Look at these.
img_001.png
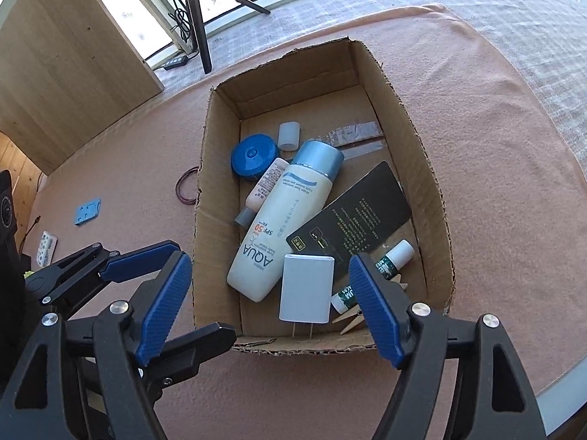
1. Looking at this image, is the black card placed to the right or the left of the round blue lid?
right
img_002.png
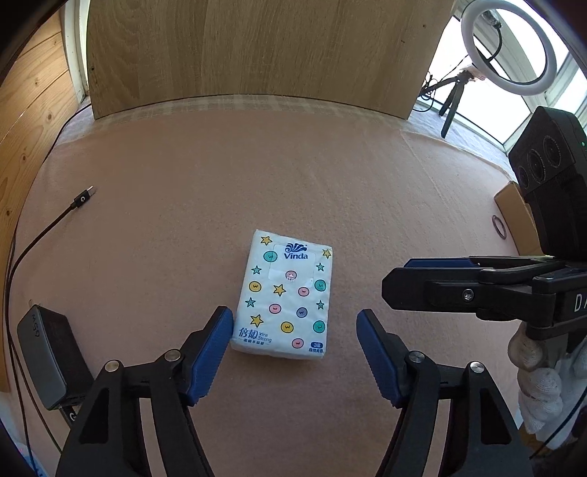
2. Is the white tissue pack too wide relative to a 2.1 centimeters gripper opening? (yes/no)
Yes
